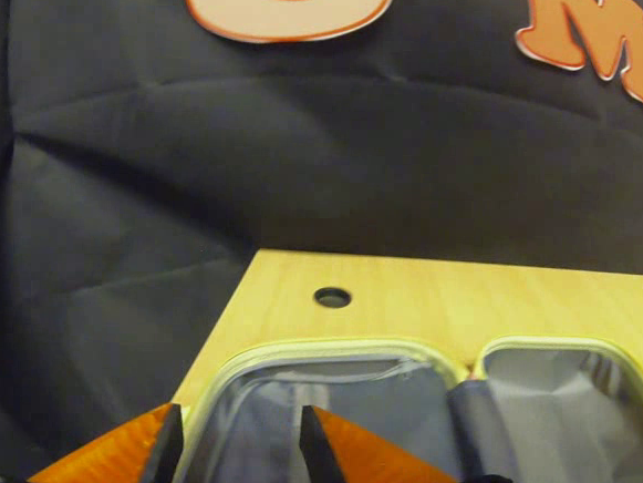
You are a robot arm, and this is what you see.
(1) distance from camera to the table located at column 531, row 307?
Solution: 511 mm
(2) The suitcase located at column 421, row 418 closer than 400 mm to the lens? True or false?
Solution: true
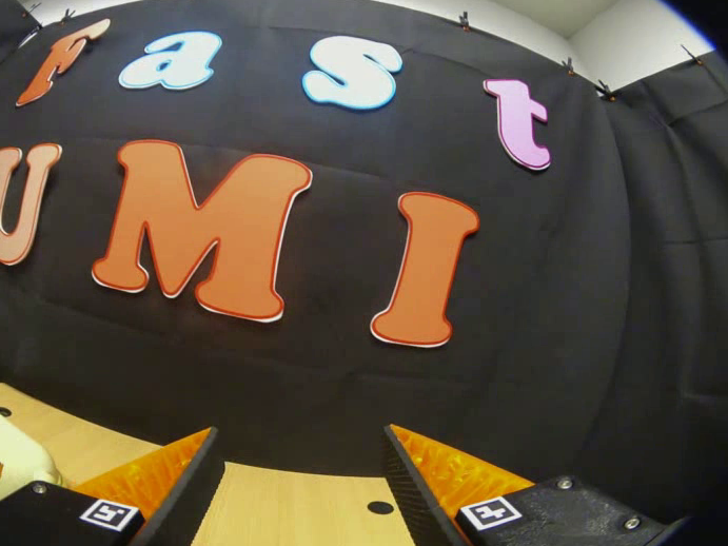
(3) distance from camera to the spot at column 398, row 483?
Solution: 112 mm
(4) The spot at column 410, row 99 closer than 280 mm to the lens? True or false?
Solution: false
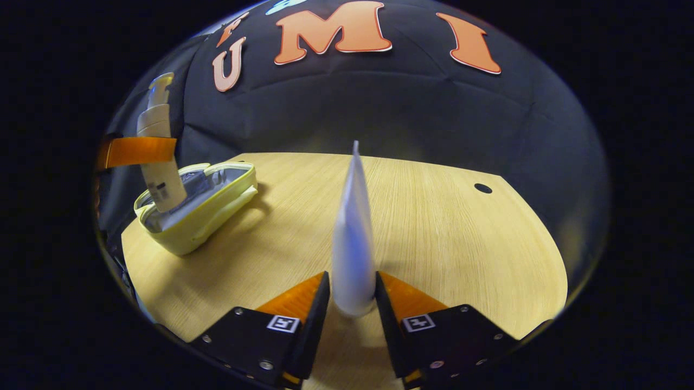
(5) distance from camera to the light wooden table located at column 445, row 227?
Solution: 261 mm
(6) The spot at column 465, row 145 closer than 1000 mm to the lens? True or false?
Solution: true
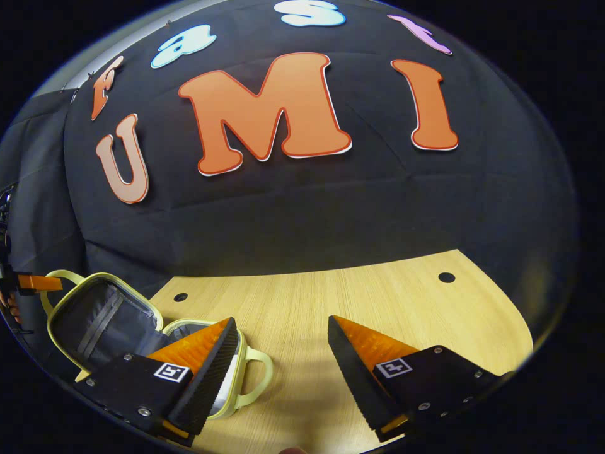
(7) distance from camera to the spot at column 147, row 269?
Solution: 611 mm
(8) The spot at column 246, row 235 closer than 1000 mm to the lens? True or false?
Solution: true
